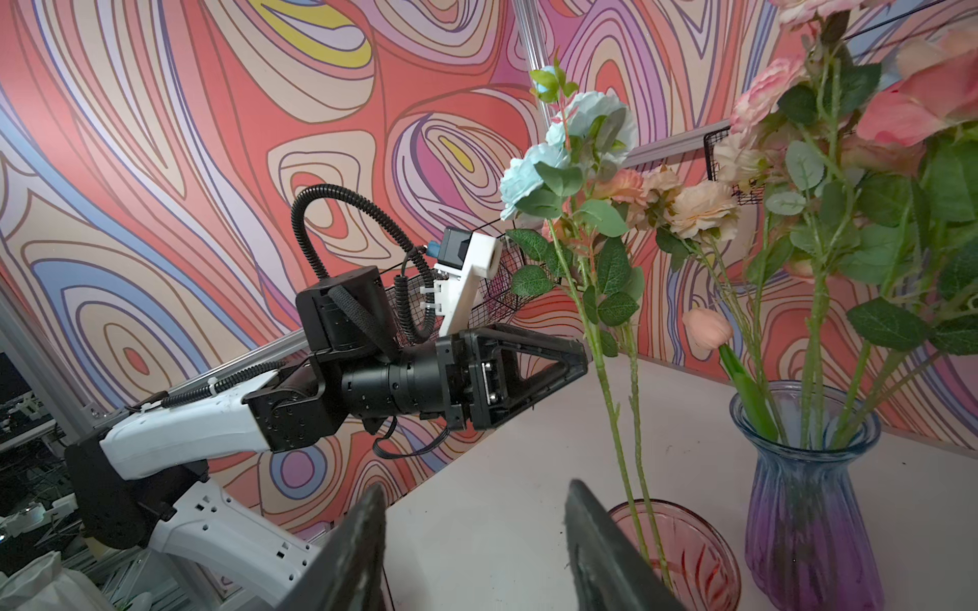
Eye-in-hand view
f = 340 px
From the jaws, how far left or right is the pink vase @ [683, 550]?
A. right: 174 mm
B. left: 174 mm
A. right: 174 mm
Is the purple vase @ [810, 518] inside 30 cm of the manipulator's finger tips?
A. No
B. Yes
A. No
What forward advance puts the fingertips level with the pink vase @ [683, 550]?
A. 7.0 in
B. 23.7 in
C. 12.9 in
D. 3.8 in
D. 3.8 in
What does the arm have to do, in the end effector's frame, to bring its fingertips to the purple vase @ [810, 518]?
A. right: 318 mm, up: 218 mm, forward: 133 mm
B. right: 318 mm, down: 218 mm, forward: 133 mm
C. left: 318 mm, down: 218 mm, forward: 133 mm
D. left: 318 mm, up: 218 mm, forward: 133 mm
B. right: 318 mm, down: 218 mm, forward: 133 mm
